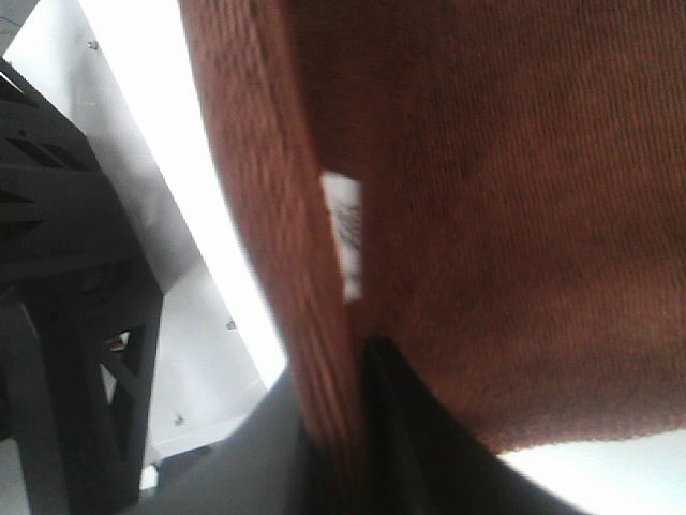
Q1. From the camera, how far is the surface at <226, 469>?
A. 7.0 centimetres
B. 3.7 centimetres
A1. A.

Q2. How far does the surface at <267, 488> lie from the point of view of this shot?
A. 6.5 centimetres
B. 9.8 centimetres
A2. A.

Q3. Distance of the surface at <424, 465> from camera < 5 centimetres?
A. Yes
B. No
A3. B.

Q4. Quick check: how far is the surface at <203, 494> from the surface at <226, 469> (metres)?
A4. 0.006 metres

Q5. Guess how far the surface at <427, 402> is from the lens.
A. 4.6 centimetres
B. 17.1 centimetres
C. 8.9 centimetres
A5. C.

